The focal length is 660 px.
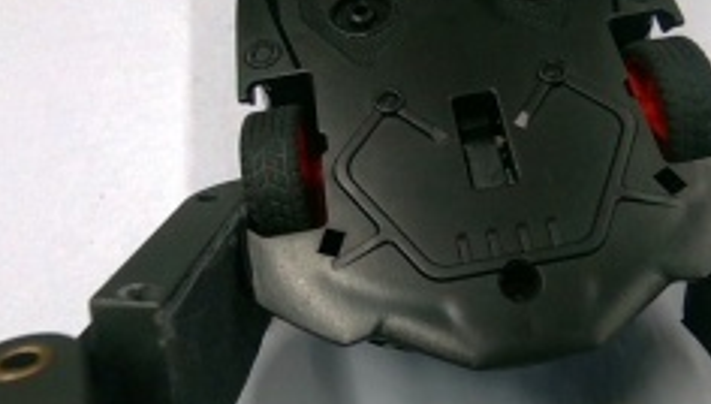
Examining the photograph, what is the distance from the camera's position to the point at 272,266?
79 millimetres

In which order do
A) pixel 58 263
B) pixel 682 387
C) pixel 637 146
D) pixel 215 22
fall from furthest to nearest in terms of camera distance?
pixel 215 22 → pixel 58 263 → pixel 682 387 → pixel 637 146

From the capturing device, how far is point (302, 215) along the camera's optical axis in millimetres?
81

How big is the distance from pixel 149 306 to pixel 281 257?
18 millimetres

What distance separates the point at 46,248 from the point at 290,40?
6.9 centimetres

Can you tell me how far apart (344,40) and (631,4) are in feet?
0.127

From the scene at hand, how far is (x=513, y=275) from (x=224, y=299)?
33 millimetres

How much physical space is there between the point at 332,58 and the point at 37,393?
51mm

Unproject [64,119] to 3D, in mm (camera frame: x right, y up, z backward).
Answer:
(-60, 17, -141)

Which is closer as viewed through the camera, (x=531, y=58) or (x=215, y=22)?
(x=531, y=58)

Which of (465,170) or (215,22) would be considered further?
(215,22)

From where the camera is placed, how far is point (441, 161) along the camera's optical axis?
0.078 metres

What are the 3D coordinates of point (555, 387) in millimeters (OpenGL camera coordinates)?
(32, -30, -104)

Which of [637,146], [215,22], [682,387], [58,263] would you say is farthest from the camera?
[215,22]

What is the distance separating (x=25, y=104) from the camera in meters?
0.144

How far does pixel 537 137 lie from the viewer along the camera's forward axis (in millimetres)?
77

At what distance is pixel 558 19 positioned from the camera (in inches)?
3.29

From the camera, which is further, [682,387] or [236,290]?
[682,387]

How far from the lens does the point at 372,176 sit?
0.079 metres

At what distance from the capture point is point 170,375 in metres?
0.066

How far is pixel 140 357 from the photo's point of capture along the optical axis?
0.215 feet

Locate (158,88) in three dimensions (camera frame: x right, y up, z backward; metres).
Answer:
(-0.042, 0.024, -0.143)
